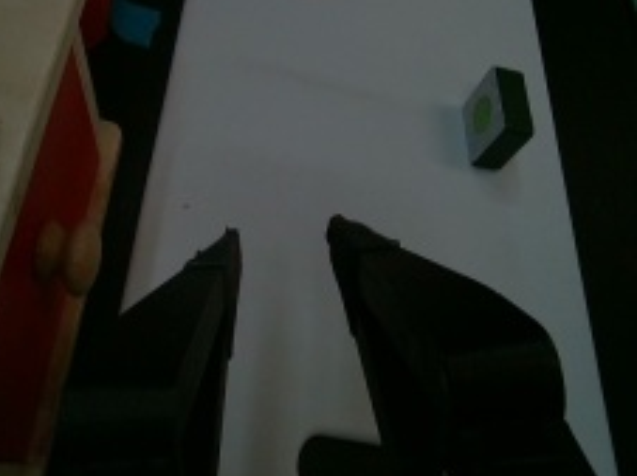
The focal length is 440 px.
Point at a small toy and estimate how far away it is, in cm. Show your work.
Position in the image: (497, 116)
Opposite edges: (467, 122), (528, 113)
Size in the image = sqrt((528 - 467)^2 + (122 - 113)^2) = 62 px
Actual size: about 3.7 cm
Distance from the camera = focal length * actual size / size in the image = 440 * 3.7 / 62 = 26.3 cm
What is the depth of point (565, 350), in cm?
24.9
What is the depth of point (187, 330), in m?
0.085
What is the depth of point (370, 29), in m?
0.305
